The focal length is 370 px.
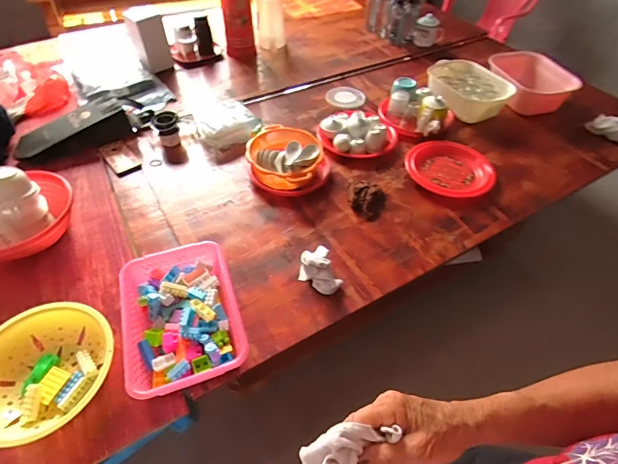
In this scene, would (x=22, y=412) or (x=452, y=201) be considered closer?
(x=22, y=412)

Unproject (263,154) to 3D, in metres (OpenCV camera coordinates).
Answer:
(-0.134, -0.228, 1.104)

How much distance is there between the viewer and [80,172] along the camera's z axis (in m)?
1.085

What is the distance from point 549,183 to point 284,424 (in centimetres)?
121.6

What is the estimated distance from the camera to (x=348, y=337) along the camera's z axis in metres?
1.543

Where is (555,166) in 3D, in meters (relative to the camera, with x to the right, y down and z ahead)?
(0.798, -0.212, 1.208)

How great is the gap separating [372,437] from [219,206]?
80.8 cm

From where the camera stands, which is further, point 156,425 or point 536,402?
point 156,425

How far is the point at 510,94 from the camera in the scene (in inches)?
50.60

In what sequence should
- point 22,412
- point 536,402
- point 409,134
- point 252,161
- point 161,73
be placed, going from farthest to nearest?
point 161,73 > point 409,134 > point 252,161 > point 22,412 > point 536,402

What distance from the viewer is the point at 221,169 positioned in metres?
1.119

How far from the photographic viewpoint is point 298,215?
1001mm

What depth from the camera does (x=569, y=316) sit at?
5.518ft

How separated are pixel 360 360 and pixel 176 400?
1.011m

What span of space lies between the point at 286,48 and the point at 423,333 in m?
1.355

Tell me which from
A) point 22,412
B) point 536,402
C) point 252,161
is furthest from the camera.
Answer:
point 252,161

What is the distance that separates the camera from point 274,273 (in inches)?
35.06

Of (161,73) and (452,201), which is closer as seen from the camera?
(452,201)

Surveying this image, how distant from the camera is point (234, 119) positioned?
45.80 inches

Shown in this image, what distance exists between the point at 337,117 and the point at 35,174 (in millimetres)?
831

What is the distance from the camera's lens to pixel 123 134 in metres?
1.181

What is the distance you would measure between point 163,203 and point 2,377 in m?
0.517

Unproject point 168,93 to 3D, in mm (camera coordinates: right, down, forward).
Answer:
(-499, -493, 1329)
